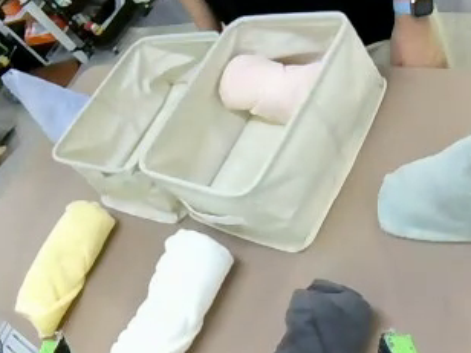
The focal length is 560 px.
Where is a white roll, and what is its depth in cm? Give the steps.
Position in the image: (150, 346)
Edges: (142, 304), (199, 331)
Size in the image = √((199 - 142)² + (331 - 304)²) = 63 px
Physical size ≈ 7.8 cm
Depth = focal length · physical size / size in the image = 560 · 7.8 / 63 = 69.3 cm
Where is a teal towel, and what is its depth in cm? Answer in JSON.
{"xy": [470, 193], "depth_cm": 47.1}
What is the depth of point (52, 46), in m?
3.781
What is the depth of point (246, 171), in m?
0.807
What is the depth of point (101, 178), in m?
0.837
